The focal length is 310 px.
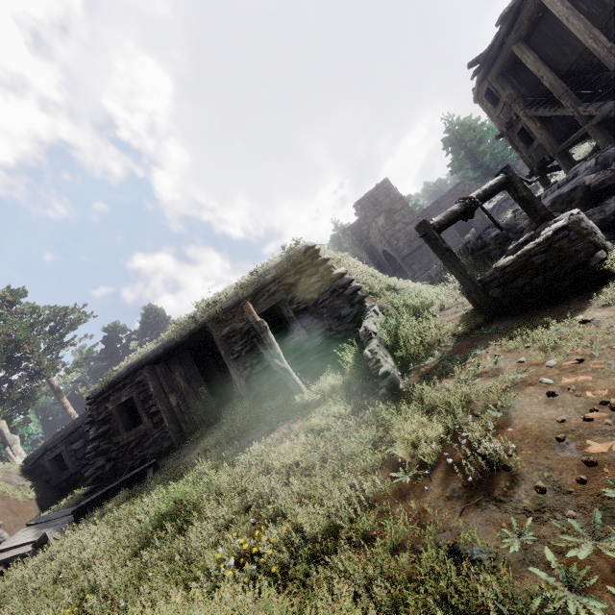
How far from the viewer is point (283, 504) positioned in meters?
3.24

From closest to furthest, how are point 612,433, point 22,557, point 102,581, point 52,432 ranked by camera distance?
point 612,433 < point 102,581 < point 22,557 < point 52,432

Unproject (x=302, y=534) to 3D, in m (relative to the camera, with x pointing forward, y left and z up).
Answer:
(2.70, 0.05, -1.99)

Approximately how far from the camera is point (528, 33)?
14.8 meters

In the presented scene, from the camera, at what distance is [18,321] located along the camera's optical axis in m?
20.5

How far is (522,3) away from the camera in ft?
39.4

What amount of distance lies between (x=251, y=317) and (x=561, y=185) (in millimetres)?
11650

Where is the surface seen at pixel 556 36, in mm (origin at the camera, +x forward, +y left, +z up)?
(13906, -11277, 12277)

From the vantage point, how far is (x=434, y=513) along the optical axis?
219 cm

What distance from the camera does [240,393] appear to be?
808 cm

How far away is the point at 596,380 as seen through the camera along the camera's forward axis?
251 centimetres

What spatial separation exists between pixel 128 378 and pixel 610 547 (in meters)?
10.4

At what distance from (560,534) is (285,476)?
2.68 metres

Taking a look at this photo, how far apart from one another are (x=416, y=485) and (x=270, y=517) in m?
1.58

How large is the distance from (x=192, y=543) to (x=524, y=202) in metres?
7.17

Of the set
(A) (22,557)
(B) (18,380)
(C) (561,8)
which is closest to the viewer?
(A) (22,557)

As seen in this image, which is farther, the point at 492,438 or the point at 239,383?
the point at 239,383

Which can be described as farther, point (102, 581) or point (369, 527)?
point (102, 581)

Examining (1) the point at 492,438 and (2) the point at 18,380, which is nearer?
(1) the point at 492,438

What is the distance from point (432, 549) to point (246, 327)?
6659 mm

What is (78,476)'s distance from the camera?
489 inches

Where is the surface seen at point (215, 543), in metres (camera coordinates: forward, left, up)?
(3.06, 0.91, -2.35)

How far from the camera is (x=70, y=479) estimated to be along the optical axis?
40.8 feet
